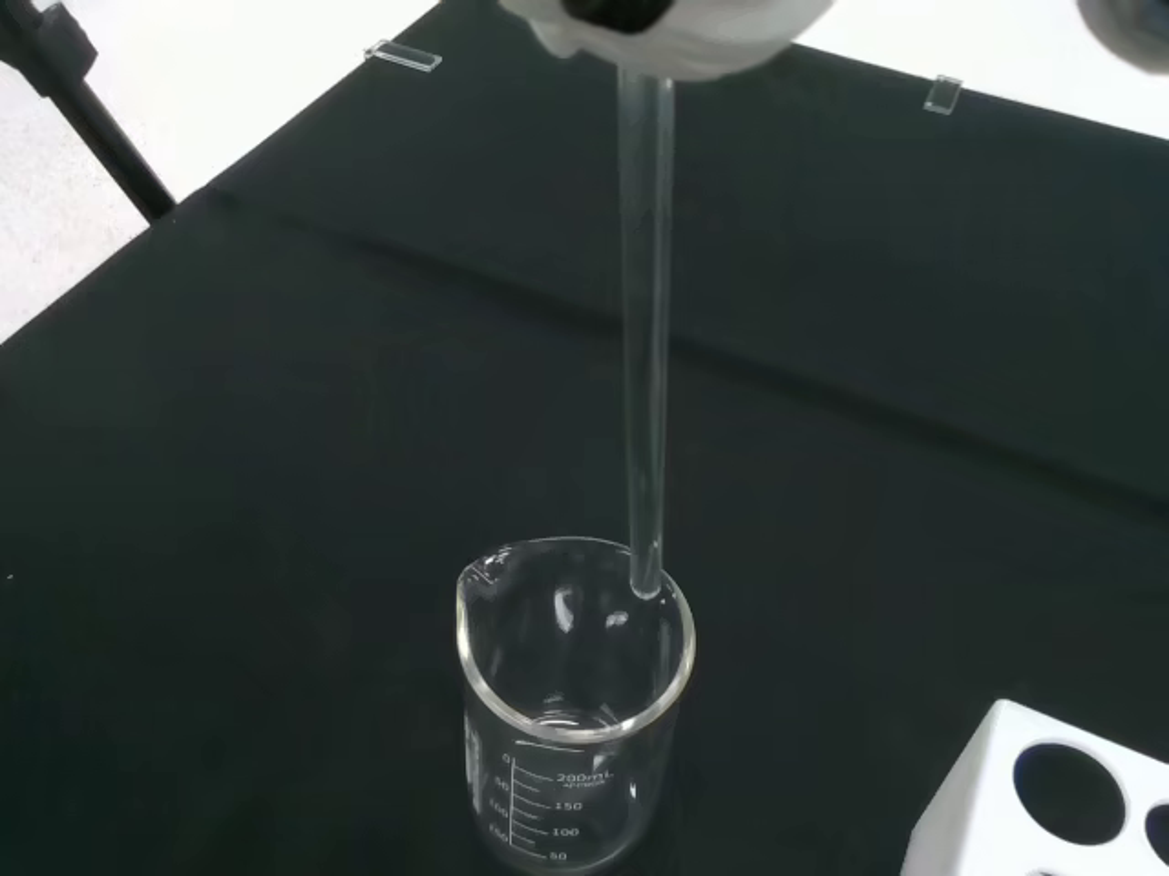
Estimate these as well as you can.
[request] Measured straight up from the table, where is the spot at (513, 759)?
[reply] about 7.4 centimetres
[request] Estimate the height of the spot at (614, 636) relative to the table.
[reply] about 6.5 centimetres
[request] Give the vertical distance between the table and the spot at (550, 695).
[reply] about 3.0 centimetres
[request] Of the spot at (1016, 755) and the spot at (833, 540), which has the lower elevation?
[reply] the spot at (833, 540)
